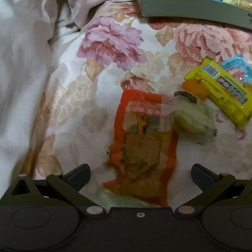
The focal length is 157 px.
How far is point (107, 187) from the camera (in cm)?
13.7
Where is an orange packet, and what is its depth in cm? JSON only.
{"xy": [143, 144], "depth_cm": 15.0}
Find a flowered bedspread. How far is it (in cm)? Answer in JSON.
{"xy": [118, 38], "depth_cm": 20.8}
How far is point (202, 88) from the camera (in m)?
0.185
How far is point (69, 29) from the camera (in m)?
0.250
